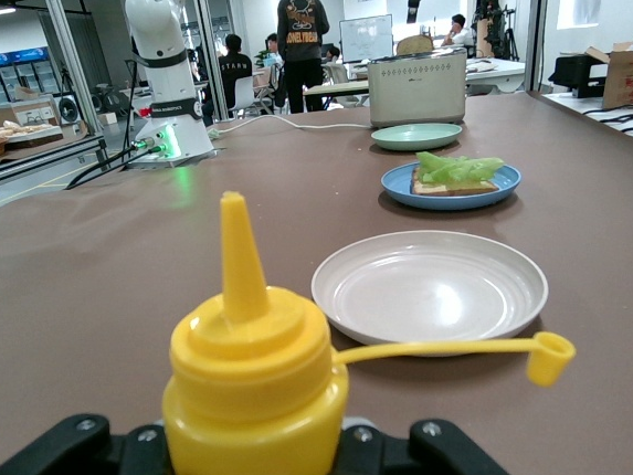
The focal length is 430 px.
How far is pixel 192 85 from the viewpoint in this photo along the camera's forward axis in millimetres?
1093

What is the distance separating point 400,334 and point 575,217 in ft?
1.06

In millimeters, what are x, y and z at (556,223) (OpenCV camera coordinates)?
(285, -16, 513)

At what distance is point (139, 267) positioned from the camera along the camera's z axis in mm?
522

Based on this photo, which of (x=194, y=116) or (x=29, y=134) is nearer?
(x=194, y=116)

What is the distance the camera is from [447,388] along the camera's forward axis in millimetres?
291

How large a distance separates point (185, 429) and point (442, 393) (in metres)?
0.24

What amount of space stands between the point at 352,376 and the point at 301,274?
170 mm

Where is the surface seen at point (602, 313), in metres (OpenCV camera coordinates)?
(0.232, 0.062, 0.348)

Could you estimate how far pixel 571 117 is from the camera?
3.488 ft

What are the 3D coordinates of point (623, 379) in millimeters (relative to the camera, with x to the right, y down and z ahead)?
(202, 93, 281)

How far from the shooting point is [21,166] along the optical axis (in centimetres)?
156.3

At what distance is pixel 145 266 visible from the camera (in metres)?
0.52

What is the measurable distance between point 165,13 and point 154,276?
2.368 feet

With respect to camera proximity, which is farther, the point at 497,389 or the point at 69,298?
the point at 69,298

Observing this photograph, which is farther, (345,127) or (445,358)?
(345,127)

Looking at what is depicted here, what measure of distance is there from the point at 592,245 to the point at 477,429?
11.64 inches

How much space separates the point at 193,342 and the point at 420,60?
44.60 inches

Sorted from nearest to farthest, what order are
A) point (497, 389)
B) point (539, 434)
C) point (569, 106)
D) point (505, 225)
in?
point (539, 434) → point (497, 389) → point (505, 225) → point (569, 106)

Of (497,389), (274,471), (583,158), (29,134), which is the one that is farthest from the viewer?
(29,134)

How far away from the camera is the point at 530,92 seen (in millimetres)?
1498

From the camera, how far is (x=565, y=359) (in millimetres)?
167

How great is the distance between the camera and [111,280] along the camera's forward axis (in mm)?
501
